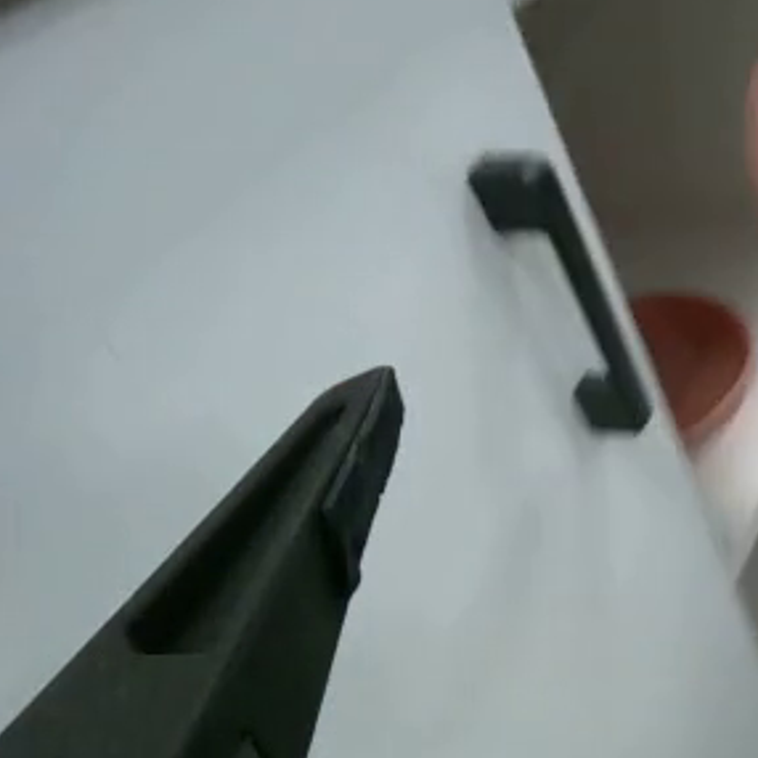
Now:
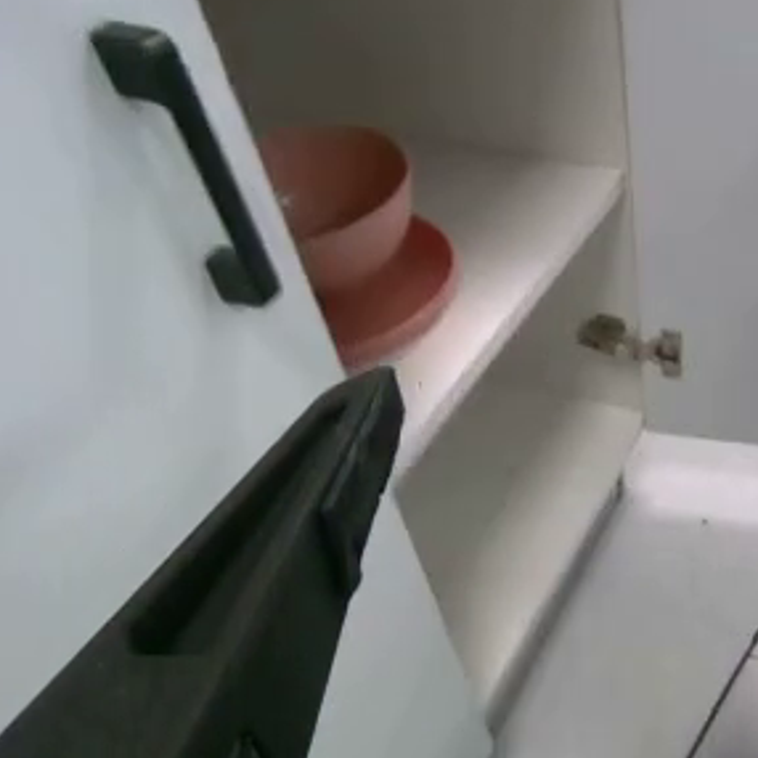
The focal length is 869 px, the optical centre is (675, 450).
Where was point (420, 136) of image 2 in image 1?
[678, 215]
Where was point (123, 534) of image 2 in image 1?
[526, 705]
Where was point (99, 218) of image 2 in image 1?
[487, 365]
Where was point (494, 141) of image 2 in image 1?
[756, 206]
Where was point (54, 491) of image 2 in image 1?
[466, 673]
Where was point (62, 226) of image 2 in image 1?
[456, 382]
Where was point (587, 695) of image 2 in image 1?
out of view
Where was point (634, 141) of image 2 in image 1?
out of view
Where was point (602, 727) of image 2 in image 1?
out of view
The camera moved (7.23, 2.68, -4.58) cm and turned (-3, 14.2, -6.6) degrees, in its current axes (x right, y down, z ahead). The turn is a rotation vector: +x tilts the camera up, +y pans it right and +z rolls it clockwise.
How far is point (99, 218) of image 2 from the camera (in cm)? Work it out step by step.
Same point in image 1: (487, 365)
Lens distortion: too large to triangulate
Estimated depth ~ 26.3 cm
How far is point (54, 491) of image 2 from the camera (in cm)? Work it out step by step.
Same point in image 1: (466, 673)
Lens distortion: too large to triangulate
Estimated depth ~ 27.0 cm
